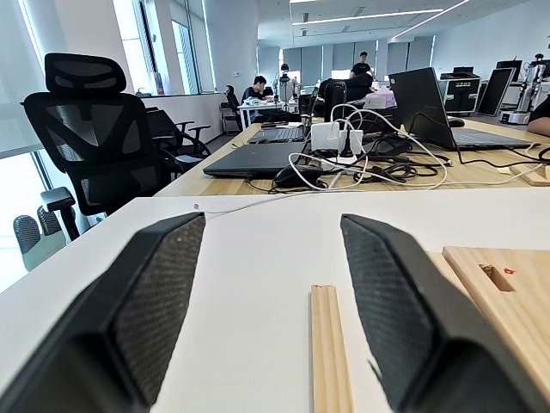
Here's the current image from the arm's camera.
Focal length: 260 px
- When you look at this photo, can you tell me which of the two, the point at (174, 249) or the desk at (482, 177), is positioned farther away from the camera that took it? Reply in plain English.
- Farther: the desk at (482, 177)
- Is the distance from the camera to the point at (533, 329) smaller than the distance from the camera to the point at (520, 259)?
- yes
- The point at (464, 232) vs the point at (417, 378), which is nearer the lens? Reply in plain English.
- The nearer one is the point at (417, 378).
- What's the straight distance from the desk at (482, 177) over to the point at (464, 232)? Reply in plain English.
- Approximately 11.7 inches.
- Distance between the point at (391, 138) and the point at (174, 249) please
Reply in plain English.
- Somewhere around 35.8 inches.
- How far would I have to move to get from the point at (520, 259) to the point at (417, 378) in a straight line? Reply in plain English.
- About 11.0 inches apart.
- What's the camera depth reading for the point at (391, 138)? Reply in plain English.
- It's about 33.2 inches away.
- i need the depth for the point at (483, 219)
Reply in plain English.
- 14.5 inches.
